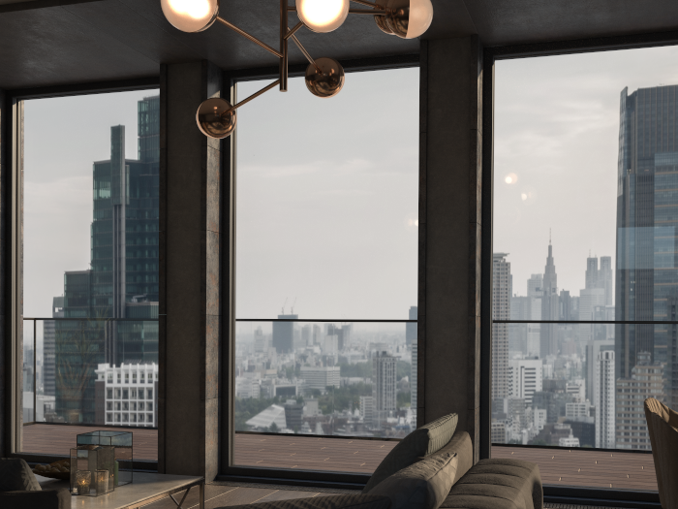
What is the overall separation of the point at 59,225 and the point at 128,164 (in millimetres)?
763

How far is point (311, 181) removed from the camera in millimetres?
6218

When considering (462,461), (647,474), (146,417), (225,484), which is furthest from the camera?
(146,417)

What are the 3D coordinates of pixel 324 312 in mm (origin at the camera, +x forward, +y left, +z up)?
(6102, 100, -417)

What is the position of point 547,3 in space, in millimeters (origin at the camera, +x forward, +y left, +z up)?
(5098, -1209, 1443)

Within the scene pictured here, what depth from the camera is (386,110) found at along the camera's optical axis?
6.09 metres

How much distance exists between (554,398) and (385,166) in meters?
1.97

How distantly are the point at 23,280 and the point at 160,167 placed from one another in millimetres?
1632

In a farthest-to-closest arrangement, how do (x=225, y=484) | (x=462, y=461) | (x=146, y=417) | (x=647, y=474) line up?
1. (x=146, y=417)
2. (x=225, y=484)
3. (x=647, y=474)
4. (x=462, y=461)

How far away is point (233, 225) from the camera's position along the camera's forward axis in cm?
638

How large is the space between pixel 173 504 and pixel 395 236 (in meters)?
2.33

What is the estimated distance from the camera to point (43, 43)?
5.90 metres

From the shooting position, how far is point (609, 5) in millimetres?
5116

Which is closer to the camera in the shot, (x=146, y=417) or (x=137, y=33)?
(x=137, y=33)

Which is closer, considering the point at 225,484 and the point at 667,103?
the point at 667,103

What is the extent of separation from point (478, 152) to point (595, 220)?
0.87m

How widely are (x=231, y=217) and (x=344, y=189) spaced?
883 mm

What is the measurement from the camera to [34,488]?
2.33 meters

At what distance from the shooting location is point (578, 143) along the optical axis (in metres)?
5.67

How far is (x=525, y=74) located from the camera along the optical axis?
19.1 ft

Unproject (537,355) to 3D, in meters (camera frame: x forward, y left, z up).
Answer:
(5.63, -1.31, -0.67)

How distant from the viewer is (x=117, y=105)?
676 cm

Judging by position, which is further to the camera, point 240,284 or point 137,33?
point 240,284
